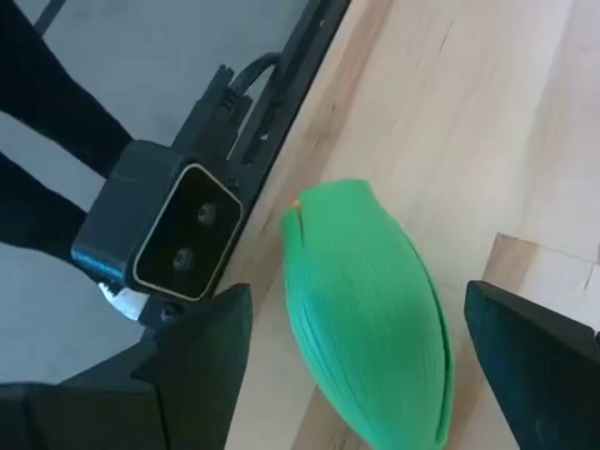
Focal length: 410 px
Q1. Quick check: how far is the green toy vegetable at [366, 318] from the spot at [486, 203]?
A. 78 millimeters
B. 136 millimeters
A1. A

Q2. Give an estimate of the distance between the spot at [351, 368] and the spot at [109, 73].
A. 1359 millimeters
B. 851 millimeters
C. 533 millimeters
A2. A

Q3. The spot at [486, 203] vs the green toy vegetable at [366, 318], which is nearer the lens?
A. the green toy vegetable at [366, 318]
B. the spot at [486, 203]
A3. A

Q4. Where along the depth axis is the spot at [509, 249], counting from the camera?
A. 71 millimeters
B. 148 millimeters
A4. B

